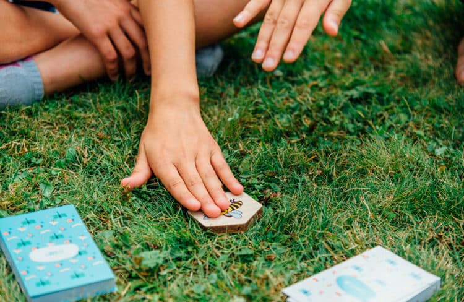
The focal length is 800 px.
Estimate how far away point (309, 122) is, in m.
1.01
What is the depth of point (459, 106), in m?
1.05
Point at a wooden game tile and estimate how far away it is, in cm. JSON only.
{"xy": [232, 215], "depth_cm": 82.8}
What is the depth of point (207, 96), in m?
1.06
